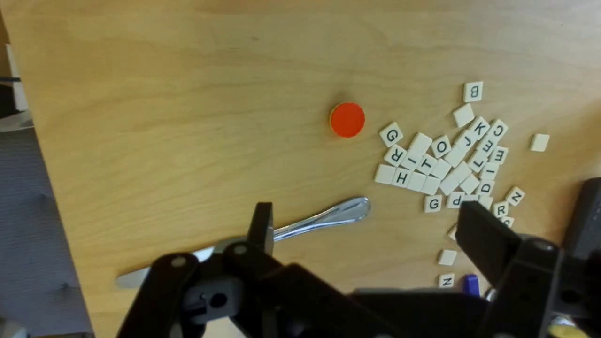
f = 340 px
| the orange-red token span across | 3.2 cm. |
